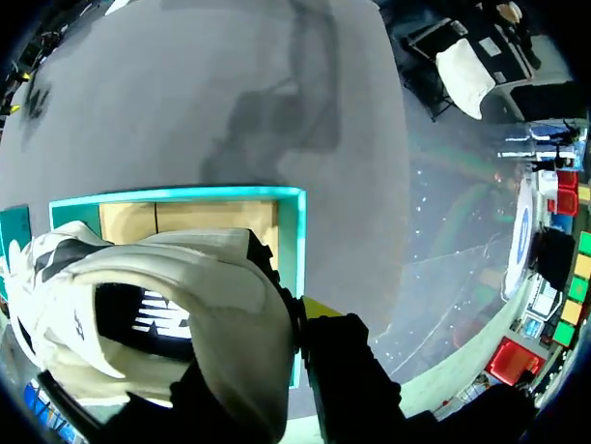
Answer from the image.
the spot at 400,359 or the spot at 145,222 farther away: the spot at 400,359
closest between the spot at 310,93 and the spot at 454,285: the spot at 310,93
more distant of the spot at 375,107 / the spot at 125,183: the spot at 375,107
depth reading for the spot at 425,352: 168.1 centimetres
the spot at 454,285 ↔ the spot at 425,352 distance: 88.8 centimetres
